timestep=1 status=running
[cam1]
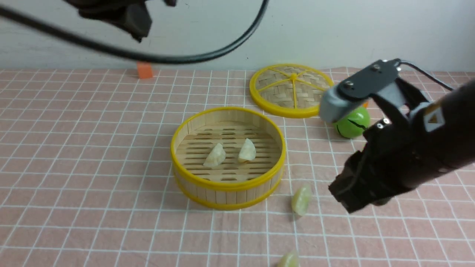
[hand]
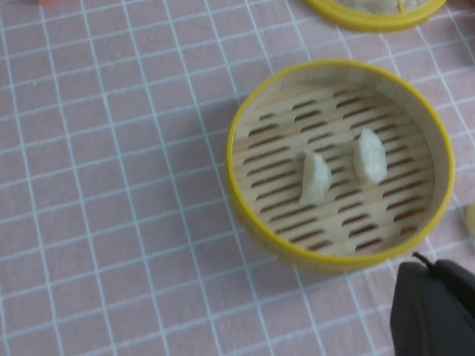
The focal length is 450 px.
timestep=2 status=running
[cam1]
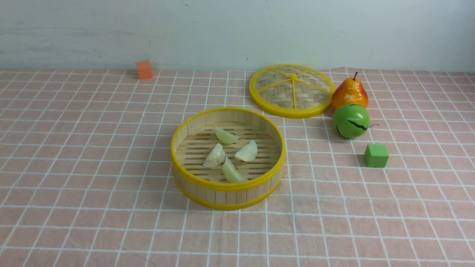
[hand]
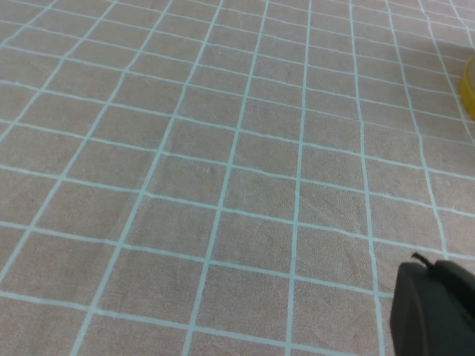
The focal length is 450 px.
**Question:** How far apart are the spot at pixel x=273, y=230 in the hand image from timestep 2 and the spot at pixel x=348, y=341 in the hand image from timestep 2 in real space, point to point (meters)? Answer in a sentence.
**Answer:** The spot at pixel x=273, y=230 in the hand image from timestep 2 and the spot at pixel x=348, y=341 in the hand image from timestep 2 sit about 0.079 m from each other.

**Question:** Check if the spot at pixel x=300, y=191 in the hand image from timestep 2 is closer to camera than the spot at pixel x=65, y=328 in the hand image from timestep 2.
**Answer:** nope

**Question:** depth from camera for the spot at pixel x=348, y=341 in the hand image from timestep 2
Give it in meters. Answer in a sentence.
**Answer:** The depth of the spot at pixel x=348, y=341 in the hand image from timestep 2 is 0.233 m.

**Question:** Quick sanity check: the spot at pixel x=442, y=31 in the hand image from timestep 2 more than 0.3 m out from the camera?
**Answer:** yep

